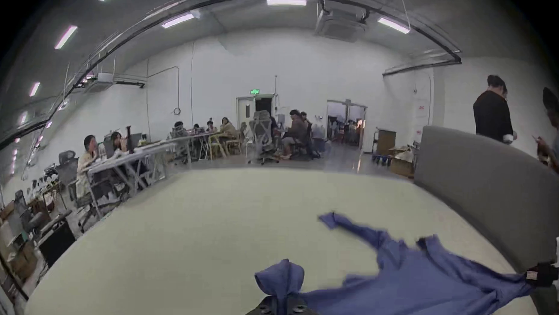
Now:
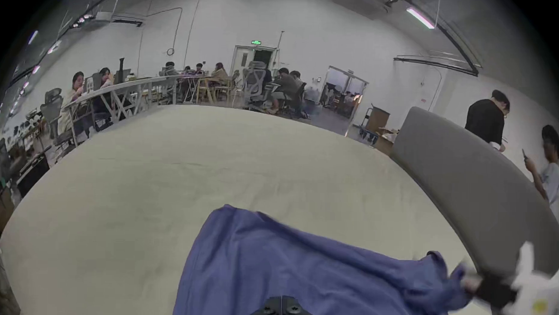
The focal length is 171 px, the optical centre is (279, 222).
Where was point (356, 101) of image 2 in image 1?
[360, 127]
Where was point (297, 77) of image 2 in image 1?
[305, 118]
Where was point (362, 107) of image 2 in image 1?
[368, 133]
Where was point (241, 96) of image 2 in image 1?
[253, 147]
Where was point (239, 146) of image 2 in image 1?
[272, 223]
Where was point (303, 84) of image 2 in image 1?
[310, 124]
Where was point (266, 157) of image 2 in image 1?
[305, 235]
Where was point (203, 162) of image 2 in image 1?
[240, 254]
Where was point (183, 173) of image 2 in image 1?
[221, 274]
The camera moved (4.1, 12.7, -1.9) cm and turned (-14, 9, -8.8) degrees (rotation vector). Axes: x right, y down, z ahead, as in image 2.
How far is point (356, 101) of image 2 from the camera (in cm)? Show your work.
Match in image 1: (360, 127)
Lens distortion: too large to triangulate
Depth by eye ≈ 545.9 cm
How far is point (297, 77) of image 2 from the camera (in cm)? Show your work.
Match in image 1: (305, 118)
Lens distortion: too large to triangulate
Depth by eye ≈ 312.9 cm
